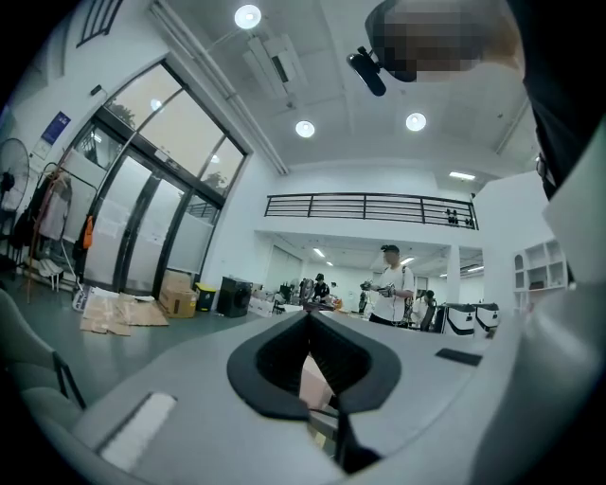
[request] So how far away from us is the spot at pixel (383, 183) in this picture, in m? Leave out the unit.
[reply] 3.32
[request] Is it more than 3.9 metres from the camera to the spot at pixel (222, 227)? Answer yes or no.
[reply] no
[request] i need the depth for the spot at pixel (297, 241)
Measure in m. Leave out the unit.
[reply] 4.53
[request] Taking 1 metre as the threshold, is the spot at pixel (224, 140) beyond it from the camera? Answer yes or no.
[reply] yes
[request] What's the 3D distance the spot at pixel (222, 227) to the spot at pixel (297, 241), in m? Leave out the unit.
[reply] 2.28
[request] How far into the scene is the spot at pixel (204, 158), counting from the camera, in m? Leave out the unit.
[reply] 2.60
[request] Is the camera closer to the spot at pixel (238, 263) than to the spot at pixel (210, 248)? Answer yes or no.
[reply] no
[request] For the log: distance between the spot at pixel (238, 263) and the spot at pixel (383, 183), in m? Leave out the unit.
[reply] 4.34
